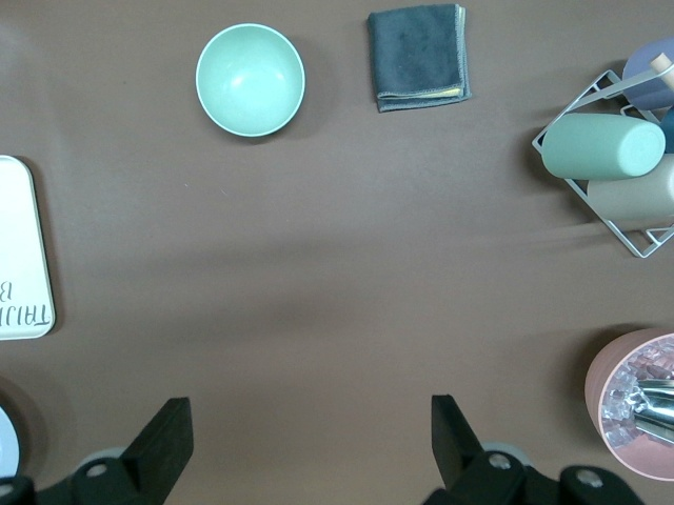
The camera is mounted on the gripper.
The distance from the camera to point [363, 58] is 54.9 cm.
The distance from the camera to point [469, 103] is 55.3 cm.
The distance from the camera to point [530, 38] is 53.9 cm.
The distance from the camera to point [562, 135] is 47.4 cm.
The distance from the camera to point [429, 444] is 62.1 cm.
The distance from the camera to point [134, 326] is 60.9 cm.
